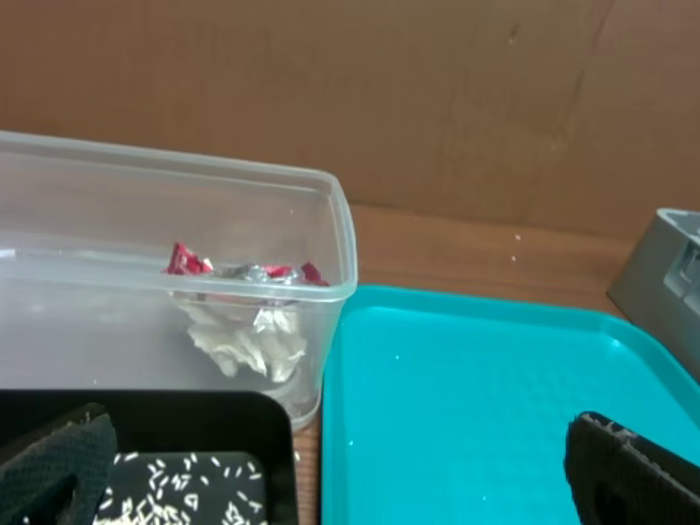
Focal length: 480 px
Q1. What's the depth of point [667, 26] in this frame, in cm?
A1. Depth: 53.6 cm.

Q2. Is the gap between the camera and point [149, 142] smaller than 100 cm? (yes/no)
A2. yes

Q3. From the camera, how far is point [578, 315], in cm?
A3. That's 44.7 cm.

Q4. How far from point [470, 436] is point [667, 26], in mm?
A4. Estimated: 522 mm.

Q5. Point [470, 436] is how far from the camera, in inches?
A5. Roughly 12.4 in from the viewpoint.

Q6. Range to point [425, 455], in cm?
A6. 29.7 cm, roughly.

